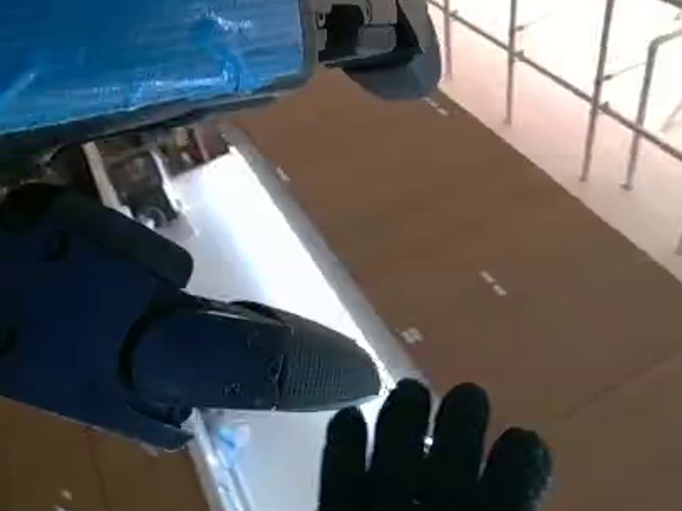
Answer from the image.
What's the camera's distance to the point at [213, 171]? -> Its depth is about 328 centimetres.
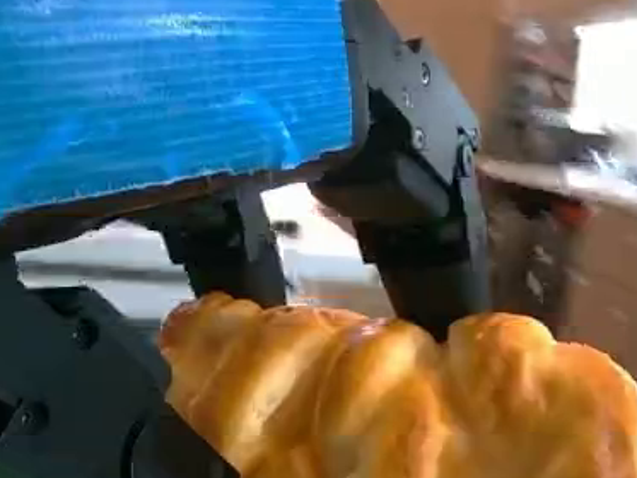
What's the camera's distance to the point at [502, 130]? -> Its depth is about 339 centimetres.
